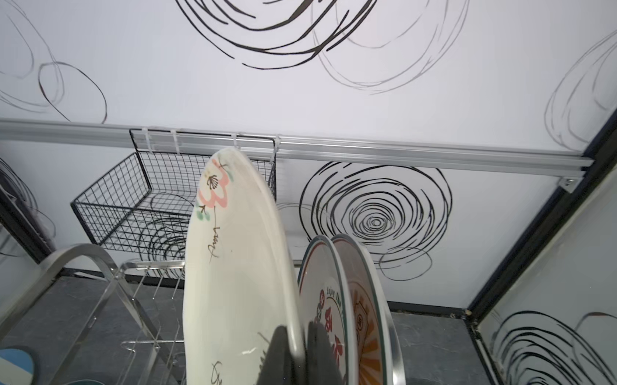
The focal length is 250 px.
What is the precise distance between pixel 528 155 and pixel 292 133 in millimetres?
396

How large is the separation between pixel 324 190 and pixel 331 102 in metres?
0.174

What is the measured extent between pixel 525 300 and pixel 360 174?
0.446m

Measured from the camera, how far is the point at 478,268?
1.986 ft

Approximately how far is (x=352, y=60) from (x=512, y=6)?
0.206 metres

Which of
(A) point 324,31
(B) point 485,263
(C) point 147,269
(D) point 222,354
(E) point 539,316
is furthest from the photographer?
(B) point 485,263

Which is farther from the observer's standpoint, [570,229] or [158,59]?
[570,229]

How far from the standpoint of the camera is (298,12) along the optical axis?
34.7 cm

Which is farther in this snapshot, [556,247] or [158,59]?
[556,247]

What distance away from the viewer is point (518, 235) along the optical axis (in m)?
0.540

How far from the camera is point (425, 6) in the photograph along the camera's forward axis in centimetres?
33.6

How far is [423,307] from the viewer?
26.61 inches

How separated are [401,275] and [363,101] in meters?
0.437

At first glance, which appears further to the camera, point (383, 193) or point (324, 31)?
point (383, 193)

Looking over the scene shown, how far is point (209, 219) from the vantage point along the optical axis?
0.190 m

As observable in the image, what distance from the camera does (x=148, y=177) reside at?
0.478 m

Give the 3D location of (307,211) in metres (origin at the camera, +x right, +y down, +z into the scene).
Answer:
(-0.003, 0.041, 0.554)

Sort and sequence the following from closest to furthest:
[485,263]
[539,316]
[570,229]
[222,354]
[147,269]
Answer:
1. [222,354]
2. [147,269]
3. [570,229]
4. [539,316]
5. [485,263]

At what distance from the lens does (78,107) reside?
0.448 m

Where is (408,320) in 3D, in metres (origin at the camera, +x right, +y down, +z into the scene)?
(0.252, 0.305, 0.632)

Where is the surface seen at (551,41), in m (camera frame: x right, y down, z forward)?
(0.328, -0.192, 0.351)

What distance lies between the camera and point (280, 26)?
0.357m

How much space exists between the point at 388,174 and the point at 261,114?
26.2cm
